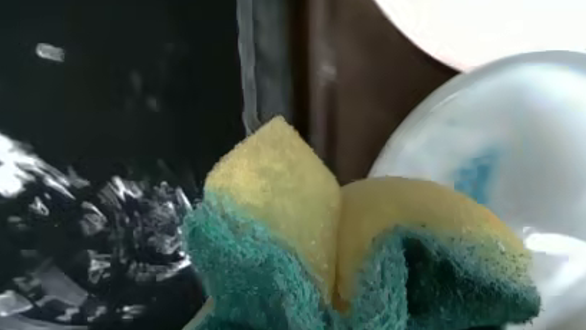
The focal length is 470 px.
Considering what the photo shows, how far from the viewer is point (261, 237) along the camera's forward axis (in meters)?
0.077

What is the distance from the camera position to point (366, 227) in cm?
8.4

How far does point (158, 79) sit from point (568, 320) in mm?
288

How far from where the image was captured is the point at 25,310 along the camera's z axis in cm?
21.5

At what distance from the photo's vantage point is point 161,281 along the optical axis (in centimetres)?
22.6

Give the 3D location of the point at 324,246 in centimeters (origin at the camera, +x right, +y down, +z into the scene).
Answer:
(0.6, 1.4, 8.1)

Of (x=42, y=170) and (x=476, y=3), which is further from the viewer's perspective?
(x=476, y=3)

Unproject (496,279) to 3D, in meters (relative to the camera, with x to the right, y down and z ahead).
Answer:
(0.036, 0.020, 0.077)

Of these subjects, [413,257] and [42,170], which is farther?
[42,170]

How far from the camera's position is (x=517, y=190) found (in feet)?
0.855

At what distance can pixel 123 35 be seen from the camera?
207 mm

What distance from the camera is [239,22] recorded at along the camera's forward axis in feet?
0.708

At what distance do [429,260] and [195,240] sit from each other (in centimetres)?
4.2

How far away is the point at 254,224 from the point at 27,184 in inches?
6.61

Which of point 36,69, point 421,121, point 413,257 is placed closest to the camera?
point 413,257

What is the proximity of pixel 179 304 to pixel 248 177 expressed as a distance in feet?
0.551

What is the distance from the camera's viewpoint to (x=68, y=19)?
202 millimetres
